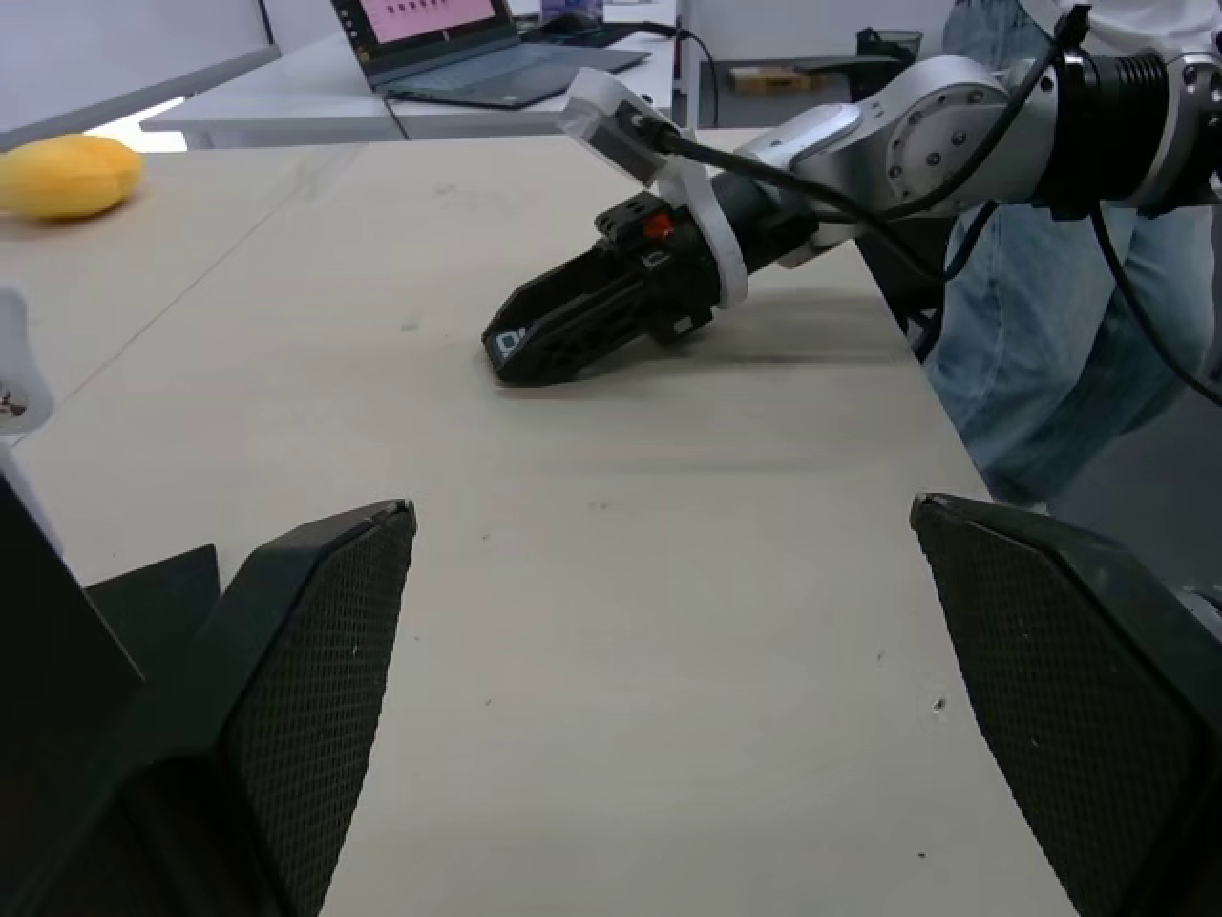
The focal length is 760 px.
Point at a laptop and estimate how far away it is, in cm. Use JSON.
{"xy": [455, 52], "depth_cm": 98.9}
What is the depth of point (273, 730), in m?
0.063
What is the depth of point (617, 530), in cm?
26.7
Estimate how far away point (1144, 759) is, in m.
0.061
